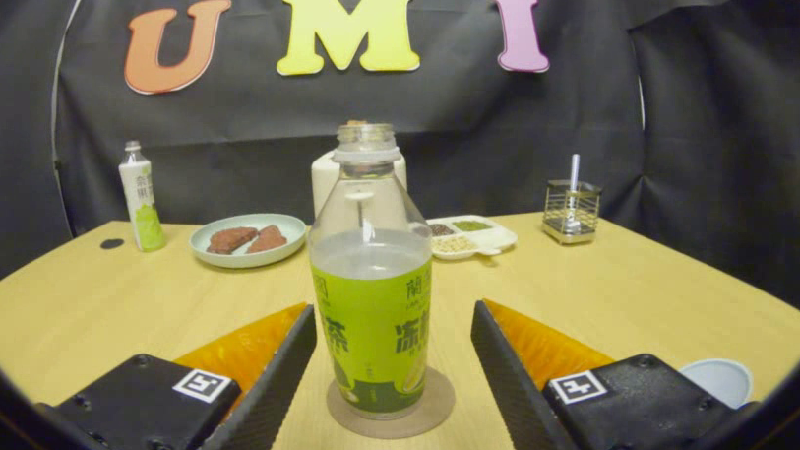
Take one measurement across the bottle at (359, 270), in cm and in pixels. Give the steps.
Actual span: about 5.3 cm
Edges: (313, 275), (430, 265)
Span in pixels = sqrt((430 - 313)^2 + (275 - 265)^2) = 117 px
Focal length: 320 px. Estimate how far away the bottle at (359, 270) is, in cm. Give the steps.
Distance from the camera = focal length * actual span / span in pixels = 320 * 5.3 / 117 = 14.5 cm
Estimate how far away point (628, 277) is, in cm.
32.8
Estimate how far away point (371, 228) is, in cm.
13.5
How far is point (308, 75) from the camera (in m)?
0.646
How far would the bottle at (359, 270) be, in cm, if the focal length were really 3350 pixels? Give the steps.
Distance from the camera = focal length * actual span / span in pixels = 3350 * 5.3 / 117 = 151.8 cm
